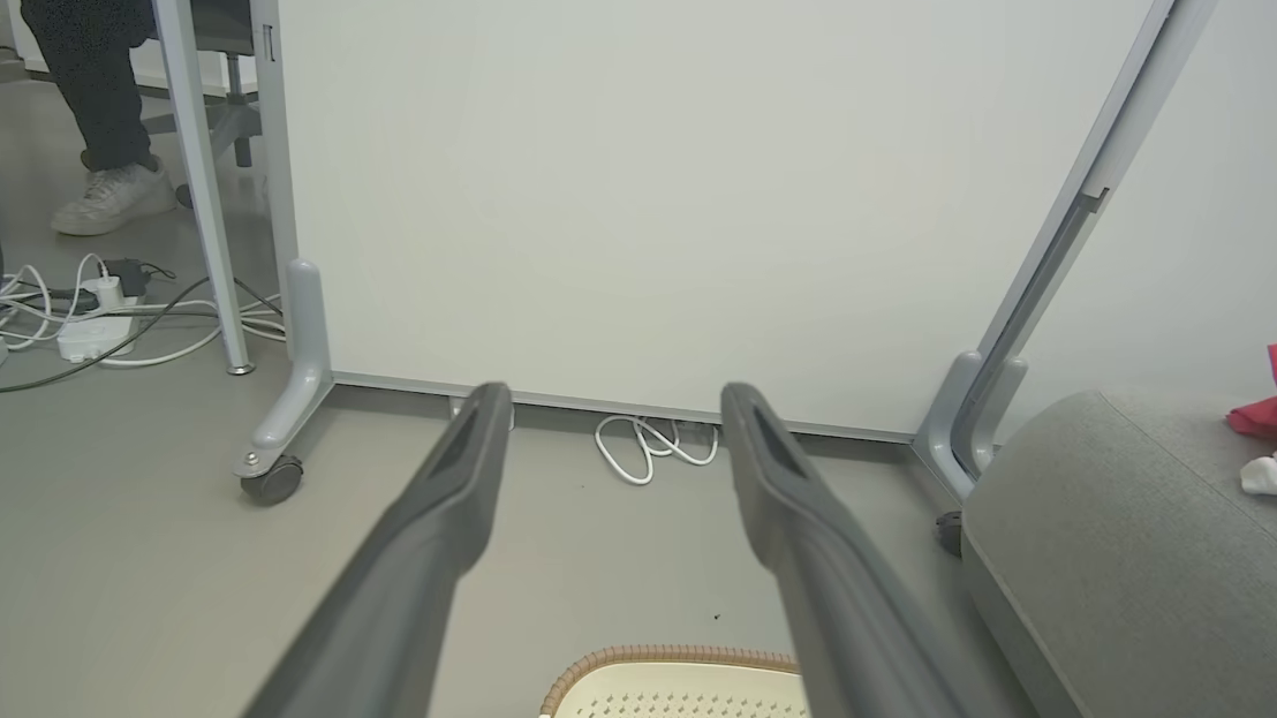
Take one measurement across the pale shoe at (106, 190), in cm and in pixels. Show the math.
Actual size ≈ 13.8 cm
Endpoints: (99, 171), (120, 227)
Apparent size = √((120 - 99)² + (227 - 171)²) = 60 px
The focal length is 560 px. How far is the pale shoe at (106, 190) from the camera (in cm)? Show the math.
Distance from the camera = focal length × actual size / apparent size = 560 × 13.8 / 60 = 128.8 cm
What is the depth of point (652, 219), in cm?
71.7
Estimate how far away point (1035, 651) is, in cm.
54.9
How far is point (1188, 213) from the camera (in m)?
0.739
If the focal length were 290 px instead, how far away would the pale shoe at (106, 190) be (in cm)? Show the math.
Distance from the camera = focal length × actual size / apparent size = 290 × 13.8 / 60 = 66.7 cm
